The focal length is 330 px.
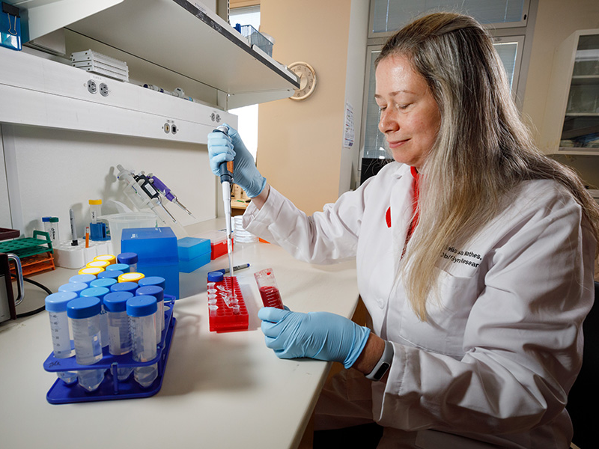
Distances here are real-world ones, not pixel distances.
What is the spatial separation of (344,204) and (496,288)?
68 cm

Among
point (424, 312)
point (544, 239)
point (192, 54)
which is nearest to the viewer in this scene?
point (544, 239)

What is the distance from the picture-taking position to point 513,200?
76 cm

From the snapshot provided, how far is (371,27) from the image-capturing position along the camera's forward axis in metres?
3.55

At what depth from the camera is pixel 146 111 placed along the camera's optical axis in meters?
1.31

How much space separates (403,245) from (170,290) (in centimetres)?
65

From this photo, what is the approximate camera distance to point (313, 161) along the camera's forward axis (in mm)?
3107

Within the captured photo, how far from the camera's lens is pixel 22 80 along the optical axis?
2.95 ft

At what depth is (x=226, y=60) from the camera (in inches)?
56.3

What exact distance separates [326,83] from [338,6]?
2.06 feet

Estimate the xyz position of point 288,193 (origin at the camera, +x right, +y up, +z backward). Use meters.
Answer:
(-0.10, 0.30, -3.23)

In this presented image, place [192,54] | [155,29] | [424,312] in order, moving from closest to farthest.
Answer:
[424,312] < [155,29] < [192,54]

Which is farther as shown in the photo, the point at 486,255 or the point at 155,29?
the point at 155,29

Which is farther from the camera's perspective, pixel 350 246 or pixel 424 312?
pixel 350 246

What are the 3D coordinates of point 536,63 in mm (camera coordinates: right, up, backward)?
(2195, 1493, -3003)

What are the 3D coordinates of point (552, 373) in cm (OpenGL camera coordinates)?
(50, -30, -64)

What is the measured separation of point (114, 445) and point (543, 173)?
3.32 ft

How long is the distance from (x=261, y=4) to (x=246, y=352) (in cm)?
336

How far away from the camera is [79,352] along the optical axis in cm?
54

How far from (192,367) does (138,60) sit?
4.36 feet

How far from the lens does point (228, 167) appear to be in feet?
3.58

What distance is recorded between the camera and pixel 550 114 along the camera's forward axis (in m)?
2.87
